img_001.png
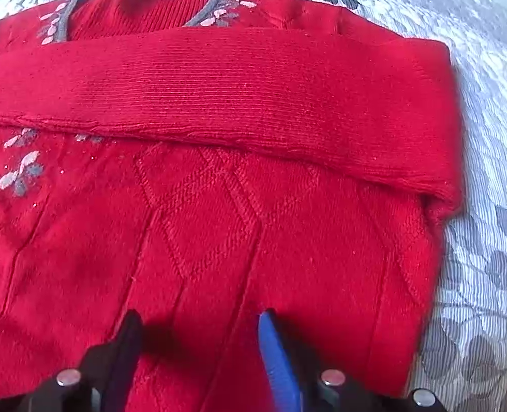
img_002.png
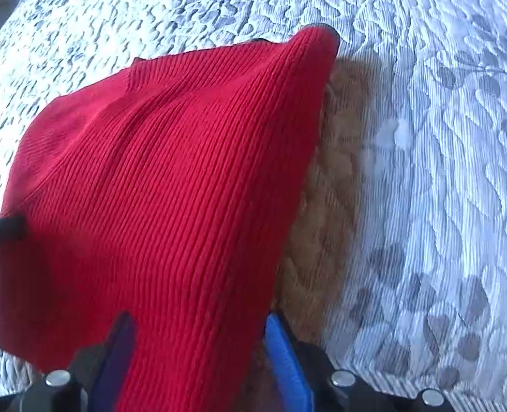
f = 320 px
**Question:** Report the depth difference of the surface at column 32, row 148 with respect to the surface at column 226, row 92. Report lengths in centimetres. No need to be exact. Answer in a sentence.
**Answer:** Taking the surface at column 226, row 92 as the reference, the surface at column 32, row 148 is farther away by 3 cm.

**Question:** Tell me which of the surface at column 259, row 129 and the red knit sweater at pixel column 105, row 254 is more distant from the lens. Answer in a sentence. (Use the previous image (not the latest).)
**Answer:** Of the surface at column 259, row 129 and the red knit sweater at pixel column 105, row 254, the more distant from the viewpoint is the surface at column 259, row 129.

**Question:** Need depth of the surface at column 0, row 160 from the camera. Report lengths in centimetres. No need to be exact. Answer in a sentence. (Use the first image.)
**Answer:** The distance from the camera to the surface at column 0, row 160 is 15 cm.

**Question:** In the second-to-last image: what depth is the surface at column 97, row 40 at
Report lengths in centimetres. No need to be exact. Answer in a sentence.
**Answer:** The distance between the lens and the surface at column 97, row 40 is 20 cm.

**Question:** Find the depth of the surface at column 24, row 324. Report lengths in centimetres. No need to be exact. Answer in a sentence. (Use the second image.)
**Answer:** The camera depth at the surface at column 24, row 324 is 18 cm.

